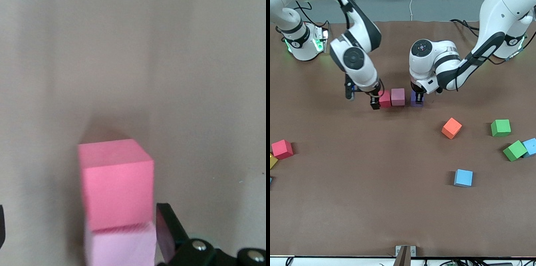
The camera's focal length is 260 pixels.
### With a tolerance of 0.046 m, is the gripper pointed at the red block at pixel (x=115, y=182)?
Yes

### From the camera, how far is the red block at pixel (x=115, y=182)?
0.211 m

